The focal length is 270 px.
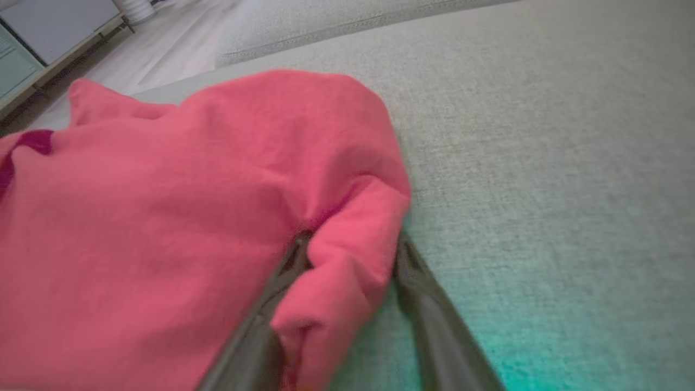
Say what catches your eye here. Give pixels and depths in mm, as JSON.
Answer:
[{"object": "red cloth", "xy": [163, 217], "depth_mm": 84}]

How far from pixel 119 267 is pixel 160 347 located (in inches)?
1.15

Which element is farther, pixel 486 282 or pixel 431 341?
pixel 486 282

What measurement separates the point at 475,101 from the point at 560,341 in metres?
0.11

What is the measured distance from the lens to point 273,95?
10.1cm

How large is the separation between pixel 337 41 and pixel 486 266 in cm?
23.3

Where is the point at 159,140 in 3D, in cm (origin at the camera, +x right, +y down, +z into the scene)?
(-6.9, -2.8, 9.6)

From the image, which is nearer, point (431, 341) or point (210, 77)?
point (431, 341)

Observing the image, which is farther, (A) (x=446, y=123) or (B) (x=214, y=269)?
(A) (x=446, y=123)

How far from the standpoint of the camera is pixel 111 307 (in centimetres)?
7.9

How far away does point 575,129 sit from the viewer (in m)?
0.11

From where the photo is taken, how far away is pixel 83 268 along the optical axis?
0.08 meters

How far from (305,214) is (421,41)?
17.5 centimetres

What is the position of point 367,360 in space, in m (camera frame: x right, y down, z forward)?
(0.006, 0.043, 0.080)

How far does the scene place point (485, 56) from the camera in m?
0.16

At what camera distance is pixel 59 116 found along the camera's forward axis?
140.8 centimetres

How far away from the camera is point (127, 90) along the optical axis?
1.38m

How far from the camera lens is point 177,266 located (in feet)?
0.27
